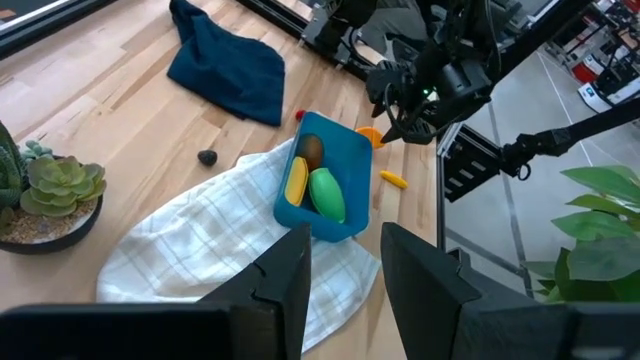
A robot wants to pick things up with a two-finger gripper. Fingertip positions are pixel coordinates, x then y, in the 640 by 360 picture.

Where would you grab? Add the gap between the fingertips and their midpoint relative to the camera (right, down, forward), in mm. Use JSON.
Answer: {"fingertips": [[205, 146], [208, 172]], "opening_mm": 47, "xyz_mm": [-171, -34, 482]}

